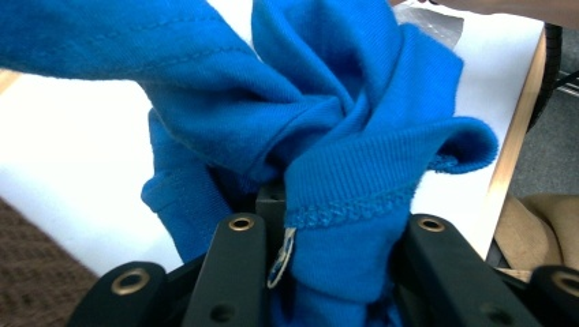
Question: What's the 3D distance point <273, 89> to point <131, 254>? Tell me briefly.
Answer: Approximately 25.0 centimeters.

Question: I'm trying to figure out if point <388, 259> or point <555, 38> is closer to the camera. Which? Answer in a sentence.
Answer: The closer one is point <388, 259>.

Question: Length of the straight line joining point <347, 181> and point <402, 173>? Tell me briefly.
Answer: Roughly 1.3 centimeters in a straight line.

